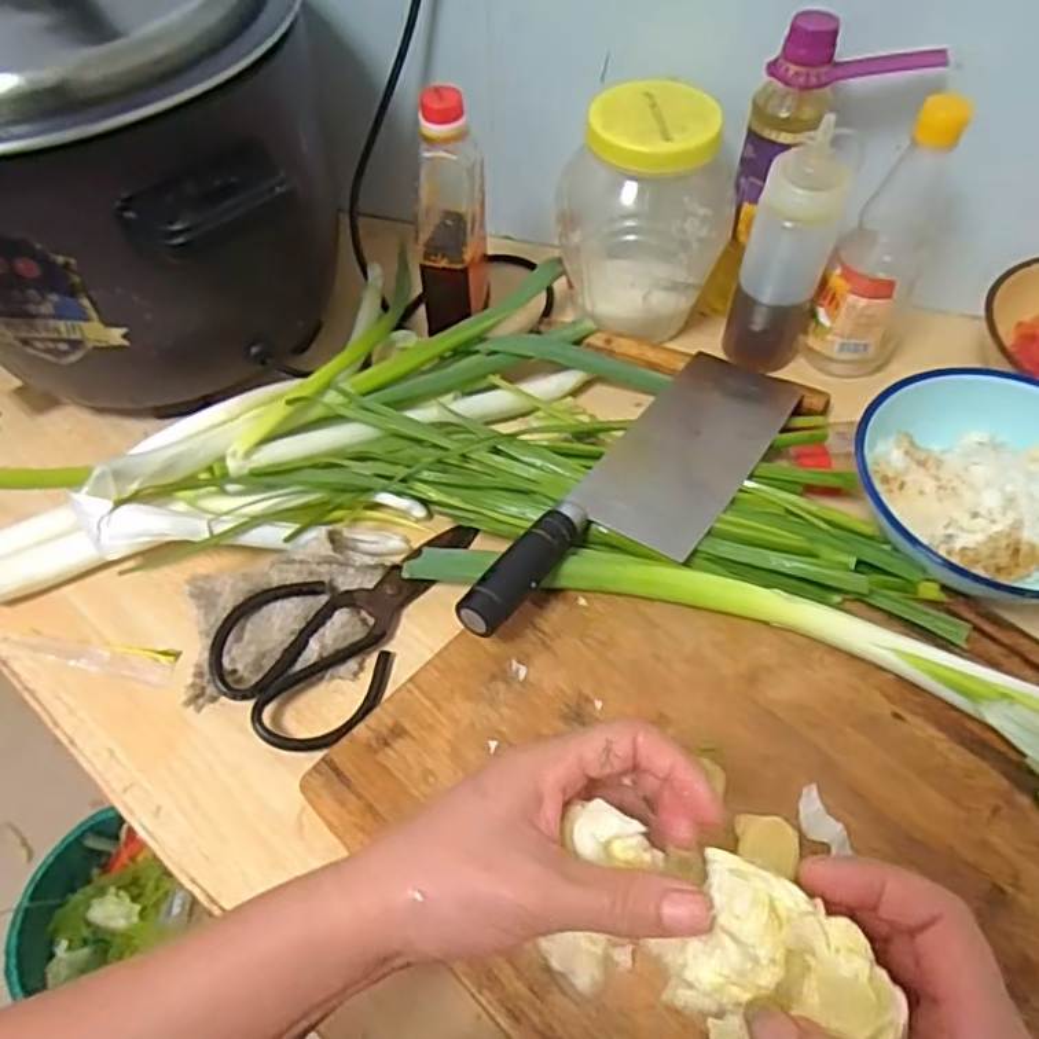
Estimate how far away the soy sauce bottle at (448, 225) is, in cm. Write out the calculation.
Edge pixels: (443, 83), (452, 326)
True span ≈ 18.2 cm
Apparent span = √((452 - 443)² + (326 - 83)²) = 243 px
Focal length ≈ 770 px
Depth = focal length × true span / apparent span = 770 × 18.2 / 243 = 57.7 cm
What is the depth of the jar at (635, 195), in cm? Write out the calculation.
Edge pixels: (655, 78), (655, 343)
True span ≈ 20.2 cm
Apparent span = 343 - 78 = 265 px
Depth = focal length × true span / apparent span = 770 × 20.2 / 265 = 58.7 cm
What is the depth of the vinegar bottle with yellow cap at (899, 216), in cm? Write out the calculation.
Edge pixels: (944, 91), (836, 376)
True span ≈ 22.3 cm
Apparent span = √((944 - 836)² + (376 - 91)²) = 305 px
Depth = focal length × true span / apparent span = 770 × 22.3 / 305 = 56.3 cm
